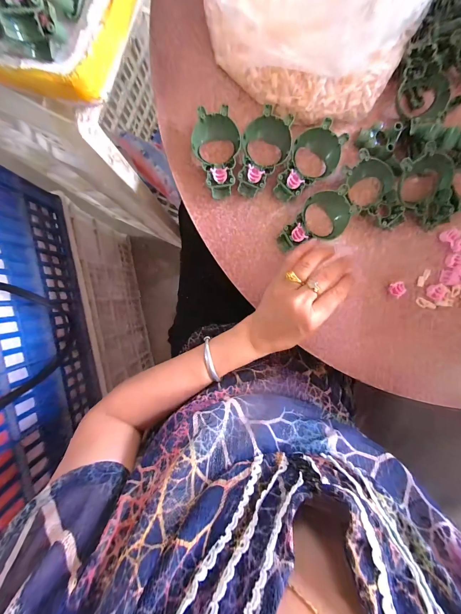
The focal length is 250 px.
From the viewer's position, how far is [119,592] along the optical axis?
13.4 cm

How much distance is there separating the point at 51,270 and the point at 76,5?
0.509m

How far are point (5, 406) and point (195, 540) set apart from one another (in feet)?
1.410

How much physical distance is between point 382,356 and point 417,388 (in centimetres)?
7.1

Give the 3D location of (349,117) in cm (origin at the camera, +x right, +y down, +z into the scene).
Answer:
(15.2, -24.2, 31.4)

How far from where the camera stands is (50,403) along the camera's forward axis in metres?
0.510

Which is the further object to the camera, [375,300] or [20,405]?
[20,405]

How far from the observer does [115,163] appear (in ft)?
0.985

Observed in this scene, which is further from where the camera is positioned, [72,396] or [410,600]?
[72,396]

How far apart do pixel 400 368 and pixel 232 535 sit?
30.4 centimetres

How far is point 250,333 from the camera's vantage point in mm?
305

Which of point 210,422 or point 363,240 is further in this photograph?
point 363,240

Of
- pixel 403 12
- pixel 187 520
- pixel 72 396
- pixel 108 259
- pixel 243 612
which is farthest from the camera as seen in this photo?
pixel 108 259

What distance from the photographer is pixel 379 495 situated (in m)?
0.191

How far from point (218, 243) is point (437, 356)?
1.128 ft

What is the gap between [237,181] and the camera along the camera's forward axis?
31.6cm

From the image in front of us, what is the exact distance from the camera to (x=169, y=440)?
0.230m

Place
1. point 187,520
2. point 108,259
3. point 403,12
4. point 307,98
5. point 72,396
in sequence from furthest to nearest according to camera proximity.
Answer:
point 108,259
point 72,396
point 307,98
point 403,12
point 187,520

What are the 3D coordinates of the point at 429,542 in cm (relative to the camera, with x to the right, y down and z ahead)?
(15.3, 18.2, 18.9)

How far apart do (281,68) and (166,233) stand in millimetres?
681

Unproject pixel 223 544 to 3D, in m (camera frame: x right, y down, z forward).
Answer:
(-0.004, 0.157, 0.162)

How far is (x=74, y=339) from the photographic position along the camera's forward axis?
2.002ft

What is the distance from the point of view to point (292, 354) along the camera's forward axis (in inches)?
15.22
